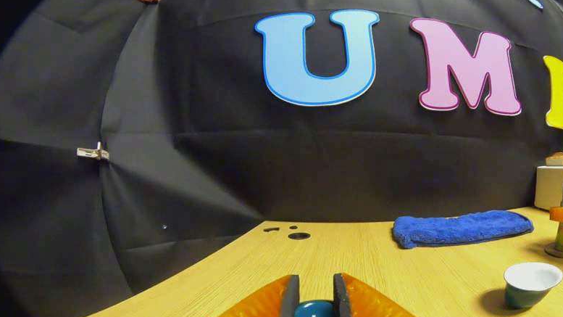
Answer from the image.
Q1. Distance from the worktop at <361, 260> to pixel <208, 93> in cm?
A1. approx. 61.5 cm

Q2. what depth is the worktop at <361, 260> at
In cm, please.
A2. approx. 37.3 cm

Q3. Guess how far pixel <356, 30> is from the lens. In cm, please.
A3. approx. 51.4 cm

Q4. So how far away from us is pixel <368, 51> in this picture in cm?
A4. approx. 51.7 cm

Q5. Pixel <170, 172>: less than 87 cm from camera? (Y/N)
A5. Y

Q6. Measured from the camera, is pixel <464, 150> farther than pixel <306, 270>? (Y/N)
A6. Y

